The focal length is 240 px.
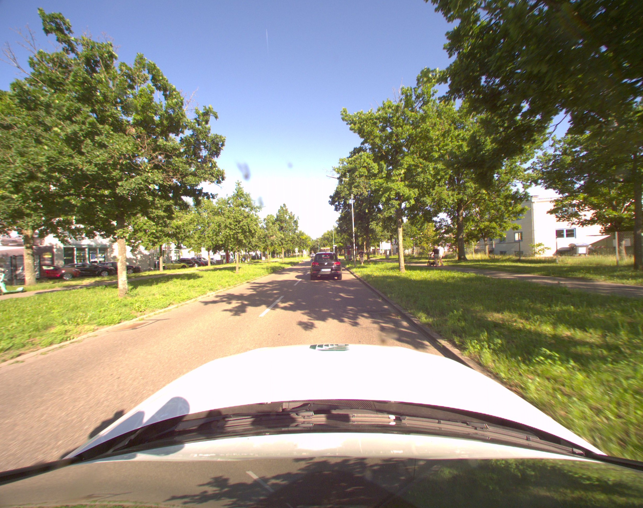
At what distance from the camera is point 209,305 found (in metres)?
8.10

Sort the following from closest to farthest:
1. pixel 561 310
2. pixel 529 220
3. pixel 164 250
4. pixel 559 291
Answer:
pixel 561 310
pixel 559 291
pixel 529 220
pixel 164 250

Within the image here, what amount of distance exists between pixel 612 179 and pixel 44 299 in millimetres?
23325

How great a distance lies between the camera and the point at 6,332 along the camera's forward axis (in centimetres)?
530

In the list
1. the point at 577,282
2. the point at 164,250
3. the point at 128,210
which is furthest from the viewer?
the point at 164,250

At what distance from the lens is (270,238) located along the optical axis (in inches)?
1323

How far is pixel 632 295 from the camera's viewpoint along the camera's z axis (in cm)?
546

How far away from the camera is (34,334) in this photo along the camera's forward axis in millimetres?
5009

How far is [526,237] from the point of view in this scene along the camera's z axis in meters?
29.6

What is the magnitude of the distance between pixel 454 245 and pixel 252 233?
2202 cm

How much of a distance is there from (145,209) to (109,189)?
147 cm

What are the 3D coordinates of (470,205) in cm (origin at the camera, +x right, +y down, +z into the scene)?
(1387, -450, 2309)

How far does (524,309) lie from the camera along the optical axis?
5218 mm

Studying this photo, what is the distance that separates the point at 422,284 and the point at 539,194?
95.6 ft

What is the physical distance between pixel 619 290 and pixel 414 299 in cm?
561

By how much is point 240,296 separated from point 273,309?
3.51 m

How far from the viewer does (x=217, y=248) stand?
46.1 meters

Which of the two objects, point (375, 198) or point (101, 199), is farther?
point (375, 198)

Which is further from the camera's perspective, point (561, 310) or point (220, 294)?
point (220, 294)

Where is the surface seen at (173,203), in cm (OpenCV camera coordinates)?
(-657, -210, 1034)

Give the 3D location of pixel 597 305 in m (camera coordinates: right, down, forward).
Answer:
(5.73, 1.10, 5.08)

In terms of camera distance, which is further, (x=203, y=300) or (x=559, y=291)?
(x=203, y=300)

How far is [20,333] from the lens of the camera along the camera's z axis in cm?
507
